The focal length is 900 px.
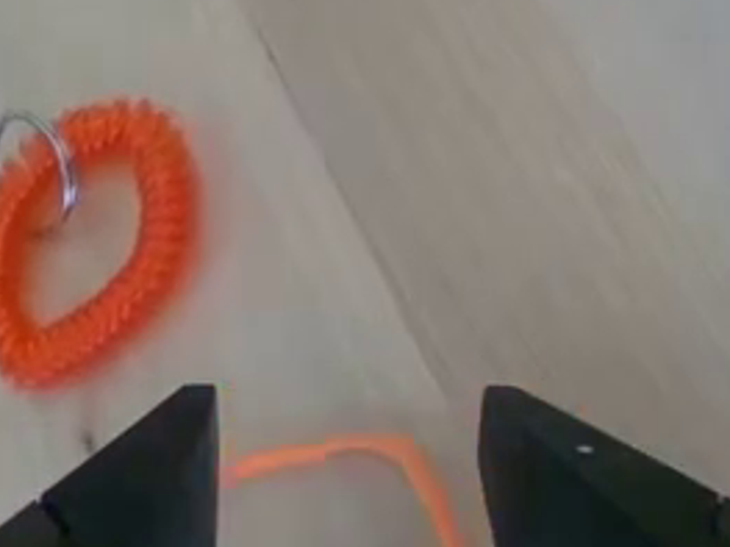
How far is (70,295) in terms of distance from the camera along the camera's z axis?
0.172 m

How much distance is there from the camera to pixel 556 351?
150 millimetres

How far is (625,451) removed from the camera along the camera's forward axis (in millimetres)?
90

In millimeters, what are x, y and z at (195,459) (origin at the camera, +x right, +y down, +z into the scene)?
(-16, 17, 82)

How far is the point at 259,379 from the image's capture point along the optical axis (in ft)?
0.527

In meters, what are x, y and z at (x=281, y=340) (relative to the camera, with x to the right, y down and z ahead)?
(-0.015, 0.012, 0.161)

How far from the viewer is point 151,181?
6.60 inches

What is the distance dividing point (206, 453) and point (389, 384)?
0.234 ft

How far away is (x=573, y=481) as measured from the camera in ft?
0.275

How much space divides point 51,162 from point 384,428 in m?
0.084

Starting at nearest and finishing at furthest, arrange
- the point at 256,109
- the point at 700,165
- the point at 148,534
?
the point at 148,534
the point at 700,165
the point at 256,109

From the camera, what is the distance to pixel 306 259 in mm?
162

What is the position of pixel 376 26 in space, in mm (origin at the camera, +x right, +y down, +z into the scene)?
(2, -45, 166)

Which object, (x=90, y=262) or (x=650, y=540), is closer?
(x=650, y=540)

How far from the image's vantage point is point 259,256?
0.164m

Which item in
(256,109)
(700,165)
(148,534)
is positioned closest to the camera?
(148,534)

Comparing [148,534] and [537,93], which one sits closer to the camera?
[148,534]

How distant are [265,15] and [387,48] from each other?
0.026 meters

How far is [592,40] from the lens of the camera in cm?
15.6

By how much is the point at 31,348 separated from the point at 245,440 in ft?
0.150

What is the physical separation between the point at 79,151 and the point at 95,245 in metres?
0.019

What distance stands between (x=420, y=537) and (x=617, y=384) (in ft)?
0.132

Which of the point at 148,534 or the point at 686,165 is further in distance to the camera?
the point at 686,165
